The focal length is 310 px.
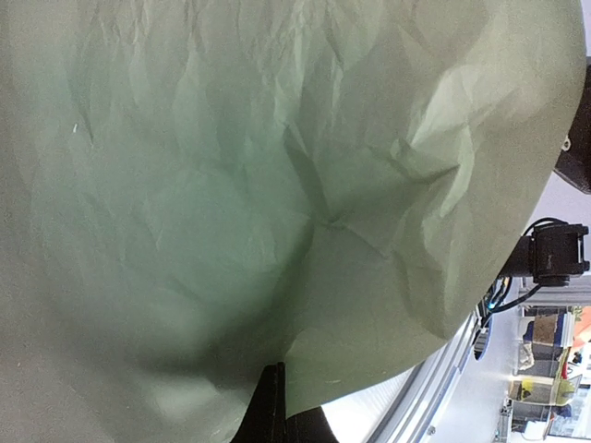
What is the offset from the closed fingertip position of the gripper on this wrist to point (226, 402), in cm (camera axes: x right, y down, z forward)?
(-3.1, 4.1, 4.2)

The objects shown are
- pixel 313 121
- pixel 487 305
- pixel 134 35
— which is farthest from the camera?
pixel 487 305

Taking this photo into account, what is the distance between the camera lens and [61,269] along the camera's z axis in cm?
10.4

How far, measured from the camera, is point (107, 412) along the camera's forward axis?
107mm

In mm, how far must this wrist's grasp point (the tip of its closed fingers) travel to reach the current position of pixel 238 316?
56

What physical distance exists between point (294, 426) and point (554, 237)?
0.437 meters

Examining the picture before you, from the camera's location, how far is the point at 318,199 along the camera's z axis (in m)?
0.162

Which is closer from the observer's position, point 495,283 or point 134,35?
point 134,35

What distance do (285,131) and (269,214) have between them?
4.4 centimetres

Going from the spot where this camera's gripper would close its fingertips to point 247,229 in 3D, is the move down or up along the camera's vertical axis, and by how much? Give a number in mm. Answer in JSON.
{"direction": "up", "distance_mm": 45}

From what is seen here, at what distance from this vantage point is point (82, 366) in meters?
0.104

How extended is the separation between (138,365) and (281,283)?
79 mm

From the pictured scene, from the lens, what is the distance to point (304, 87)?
0.159 meters

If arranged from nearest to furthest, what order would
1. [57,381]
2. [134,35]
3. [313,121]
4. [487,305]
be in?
[57,381] → [134,35] → [313,121] → [487,305]

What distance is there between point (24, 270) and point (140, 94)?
92mm

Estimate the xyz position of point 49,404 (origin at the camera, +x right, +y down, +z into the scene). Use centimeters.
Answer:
(-10.4, 8.3, 9.2)

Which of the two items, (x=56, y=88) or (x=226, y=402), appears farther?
(x=226, y=402)

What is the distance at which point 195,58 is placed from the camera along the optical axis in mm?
134

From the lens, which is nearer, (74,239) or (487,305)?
(74,239)

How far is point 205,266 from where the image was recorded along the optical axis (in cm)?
14.0

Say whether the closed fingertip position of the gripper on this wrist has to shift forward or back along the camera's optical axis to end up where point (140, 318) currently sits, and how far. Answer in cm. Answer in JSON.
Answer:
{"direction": "forward", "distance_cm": 2.8}

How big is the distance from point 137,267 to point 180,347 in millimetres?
42

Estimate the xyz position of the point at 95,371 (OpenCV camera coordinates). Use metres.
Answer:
(-0.083, 0.067, 0.107)

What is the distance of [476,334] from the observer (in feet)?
1.190

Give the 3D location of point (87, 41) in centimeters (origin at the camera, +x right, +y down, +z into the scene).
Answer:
(-9.2, -8.0, 10.9)

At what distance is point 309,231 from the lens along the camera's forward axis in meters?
0.161

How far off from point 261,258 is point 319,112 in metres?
0.082
